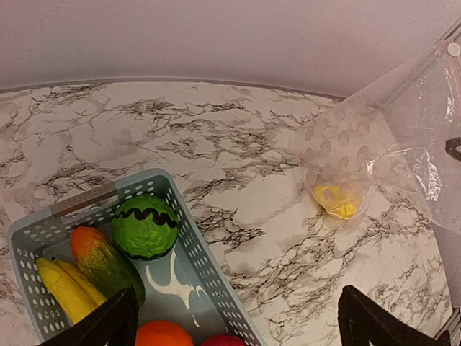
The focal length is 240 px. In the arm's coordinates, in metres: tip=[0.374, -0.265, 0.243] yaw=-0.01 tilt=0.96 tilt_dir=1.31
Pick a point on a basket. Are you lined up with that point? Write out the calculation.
Basket: pixel (189, 292)
Going straight down, the gripper lands at: (180, 298)
Error right in the picture: about 0.013 m
Error up in the picture: about 0.009 m
Picture right, in the arm's axes = (cos(yaw), sin(yaw)) = (cos(-0.01), sin(-0.01)) = (1.000, -0.010)
Picture up, in the arm's axes = (-sin(yaw), cos(yaw)) = (0.010, 1.000)
Move = error right * picture right + error up * picture up = 0.013 * (1.000, -0.010) + 0.009 * (0.010, 1.000) = (0.013, 0.009) m
Target = tip + move = (0.374, -0.265) + (0.013, 0.009) = (0.387, -0.256) m
Distance to move = sqrt(0.013^2 + 0.009^2) = 0.016 m
Lined up (within 0.02 m)? 0.016 < 0.02, so yes
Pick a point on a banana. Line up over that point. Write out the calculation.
Banana: pixel (75, 302)
Going straight down, the gripper lands at: (180, 298)
Error right in the picture: about -0.119 m
Error up in the picture: about -0.018 m
Picture right, in the arm's axes = (cos(yaw), sin(yaw)) = (cos(-0.01), sin(-0.01)) = (1.000, -0.010)
Picture up, in the arm's axes = (-sin(yaw), cos(yaw)) = (0.010, 1.000)
Move = error right * picture right + error up * picture up = -0.119 * (1.000, -0.010) + (-0.018) * (0.010, 1.000) = (-0.119, -0.017) m
Target = tip + move = (0.374, -0.265) + (-0.119, -0.017) = (0.255, -0.282) m
Distance to move = sqrt((-0.119)^2 + (-0.017)^2) = 0.120 m
Lined up already (within 0.02 m)? 0.120 >= 0.02, so no
